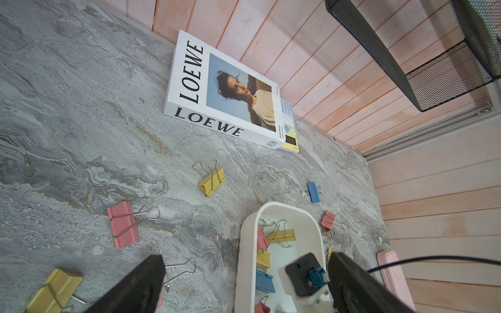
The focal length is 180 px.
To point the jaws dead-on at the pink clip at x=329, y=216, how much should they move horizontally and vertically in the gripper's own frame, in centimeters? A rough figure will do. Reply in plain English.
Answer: The sideways and vertical offset from the gripper's axis to the pink clip at x=329, y=216 is 22 centimeters right and 24 centimeters down.
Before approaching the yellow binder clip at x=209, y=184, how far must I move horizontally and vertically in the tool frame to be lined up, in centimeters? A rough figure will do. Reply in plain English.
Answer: Aligning the claw with the yellow binder clip at x=209, y=184 in the gripper frame takes 6 centimeters left and 8 centimeters down.
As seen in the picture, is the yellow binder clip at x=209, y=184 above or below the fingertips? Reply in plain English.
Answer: The yellow binder clip at x=209, y=184 appears above the fingertips in the picture.
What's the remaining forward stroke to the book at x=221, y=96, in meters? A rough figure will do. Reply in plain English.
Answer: The fingertips would draw even with the book at x=221, y=96 after a forward move of 0.31 meters.
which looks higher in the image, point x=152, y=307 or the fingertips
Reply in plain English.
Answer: The fingertips are higher in the image.
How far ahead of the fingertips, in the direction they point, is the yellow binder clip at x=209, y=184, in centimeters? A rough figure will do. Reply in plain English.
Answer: The forward distance from the fingertips along the gripper's pointing direction to the yellow binder clip at x=209, y=184 is 19 centimeters.
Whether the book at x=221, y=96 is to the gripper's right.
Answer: No
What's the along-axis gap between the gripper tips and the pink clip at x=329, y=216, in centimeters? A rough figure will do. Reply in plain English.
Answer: The approach depth from the fingertips to the pink clip at x=329, y=216 is about 28 centimeters.
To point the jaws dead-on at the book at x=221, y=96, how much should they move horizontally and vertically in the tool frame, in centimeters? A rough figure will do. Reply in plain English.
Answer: Aligning the claw with the book at x=221, y=96 in gripper coordinates takes 5 centimeters left and 4 centimeters up.
